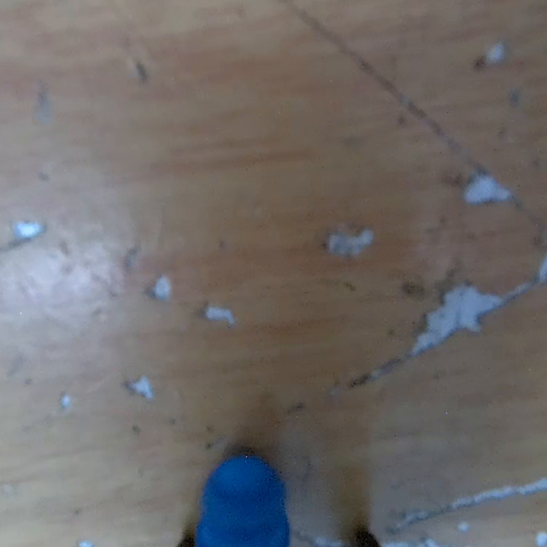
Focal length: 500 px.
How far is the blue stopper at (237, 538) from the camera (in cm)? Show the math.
Real size ≈ 1.4 cm
Edge pixels: (196, 538), (289, 538)
Size in pixels = 289 - 196 = 93 px
Distance = focal length * real size / size in pixels = 500 * 1.4 / 93 = 7.5 cm
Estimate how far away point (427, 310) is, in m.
0.072
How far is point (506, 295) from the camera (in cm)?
7.1
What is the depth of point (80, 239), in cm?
6.7
